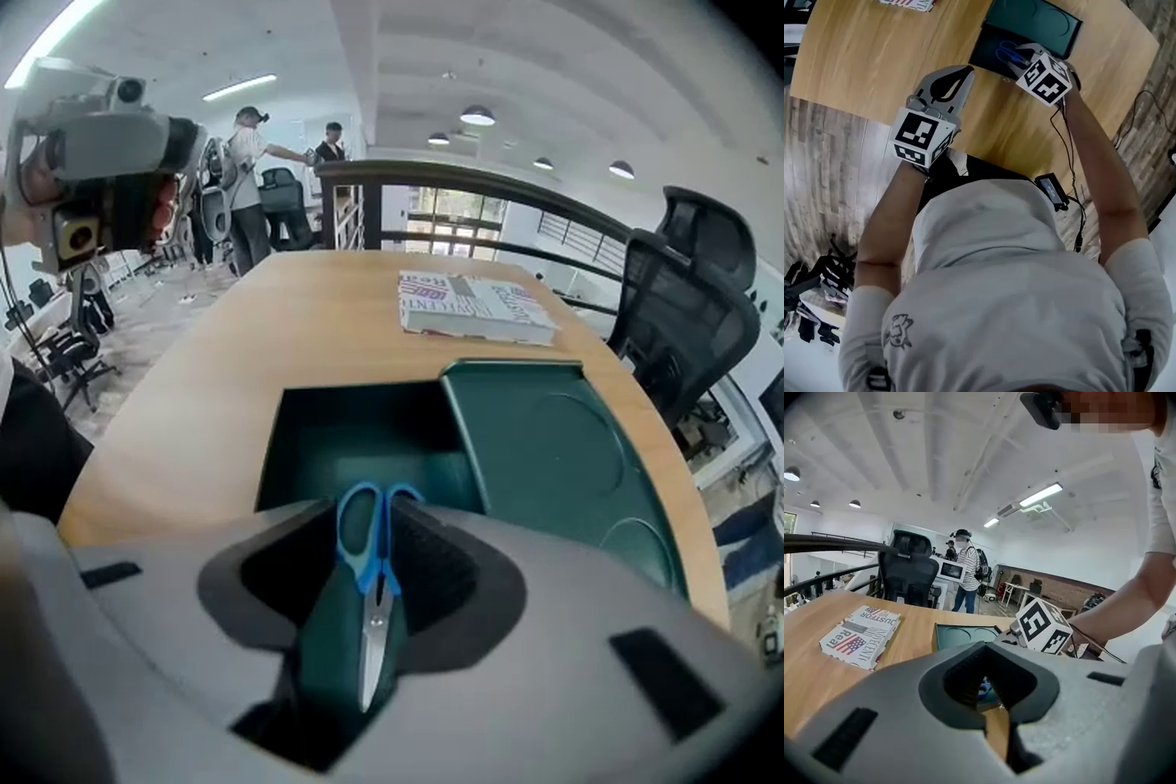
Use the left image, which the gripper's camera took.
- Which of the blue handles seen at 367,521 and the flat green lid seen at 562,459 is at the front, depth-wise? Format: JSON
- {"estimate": "flat green lid"}
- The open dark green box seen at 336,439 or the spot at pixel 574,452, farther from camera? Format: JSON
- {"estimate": "open dark green box seen at 336,439"}
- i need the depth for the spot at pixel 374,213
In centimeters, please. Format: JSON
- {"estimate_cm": 65}
